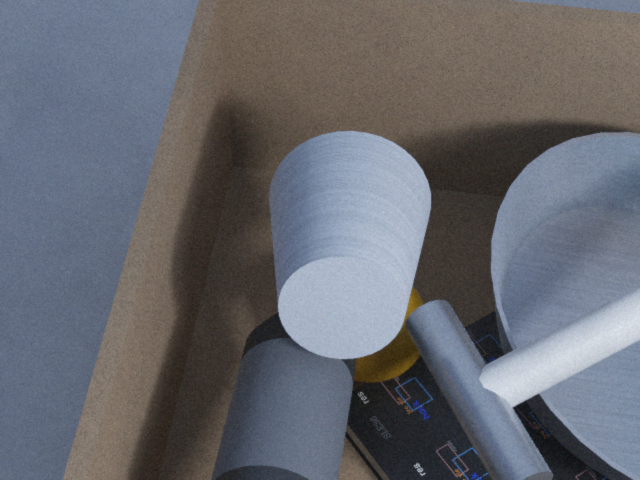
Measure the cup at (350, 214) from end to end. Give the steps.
True span ≈ 12.5 cm
Opposite edges: (350, 131), (350, 358)
Apparent span = 358 - 131 = 227 px
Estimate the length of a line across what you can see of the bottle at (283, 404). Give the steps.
True span ≈ 5.9 cm
Opposite edges: (233, 392), (346, 420)
Apparent span = √((346 - 233)² + (420 - 392)²) = 116 px
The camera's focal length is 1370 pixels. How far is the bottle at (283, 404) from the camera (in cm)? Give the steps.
Depth = focal length × true span / apparent span = 1370 × 5.9 / 116 = 69.7 cm
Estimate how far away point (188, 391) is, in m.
0.837
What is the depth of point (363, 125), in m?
0.898
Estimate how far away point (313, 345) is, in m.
0.694
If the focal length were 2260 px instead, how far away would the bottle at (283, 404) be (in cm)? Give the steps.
Depth = focal length × true span / apparent span = 2260 × 5.9 / 116 = 114.9 cm
